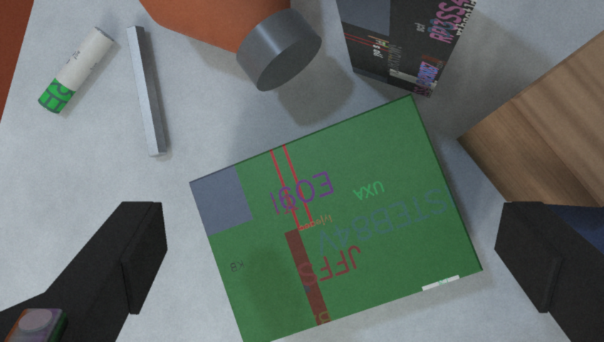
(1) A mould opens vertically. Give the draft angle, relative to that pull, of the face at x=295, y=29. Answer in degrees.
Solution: 53 deg
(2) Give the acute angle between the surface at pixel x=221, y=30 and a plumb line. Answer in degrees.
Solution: 37 deg
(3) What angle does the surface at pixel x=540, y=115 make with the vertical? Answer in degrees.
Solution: 90 deg
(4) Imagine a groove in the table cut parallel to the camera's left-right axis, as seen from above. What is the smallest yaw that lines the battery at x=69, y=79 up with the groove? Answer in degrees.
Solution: 49 deg
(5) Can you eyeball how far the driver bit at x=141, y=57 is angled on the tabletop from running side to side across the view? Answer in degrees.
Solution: 78 deg
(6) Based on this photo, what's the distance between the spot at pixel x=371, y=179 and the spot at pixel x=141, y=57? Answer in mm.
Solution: 121 mm
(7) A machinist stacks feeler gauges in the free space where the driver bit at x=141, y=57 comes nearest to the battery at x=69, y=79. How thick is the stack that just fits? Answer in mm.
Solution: 7 mm
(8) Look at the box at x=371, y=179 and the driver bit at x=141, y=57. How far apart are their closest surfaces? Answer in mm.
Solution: 28 mm
